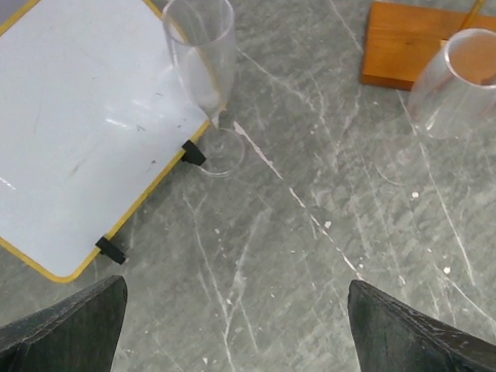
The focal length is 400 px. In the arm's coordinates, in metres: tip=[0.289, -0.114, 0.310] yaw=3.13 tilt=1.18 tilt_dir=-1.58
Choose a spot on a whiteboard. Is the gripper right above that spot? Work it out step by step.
Whiteboard: at (47, 141)
Going straight down, the gripper lands at: (248, 338)
Gap right in the image ≈ -0.203 m
Gap up in the image ≈ 0.189 m
Image right, in the arm's axes = (cos(yaw), sin(yaw)) = (cos(3.13), sin(3.13)) = (-1.000, 0.012)
Image up, in the arm's axes = (-sin(yaw), cos(yaw)) = (-0.012, -1.000)
Move = gap right × image right + gap up × image up = -0.203 × (-1.000, 0.012) + 0.189 × (-0.012, -1.000) = (0.201, -0.191) m
Goal = tip + move = (0.289, -0.114) + (0.201, -0.191) = (0.490, -0.305) m
Length of the move = √(0.201² + (-0.191)²) = 0.277 m
Lined up (within 0.02 m)? 0.277 ≥ 0.02, so no
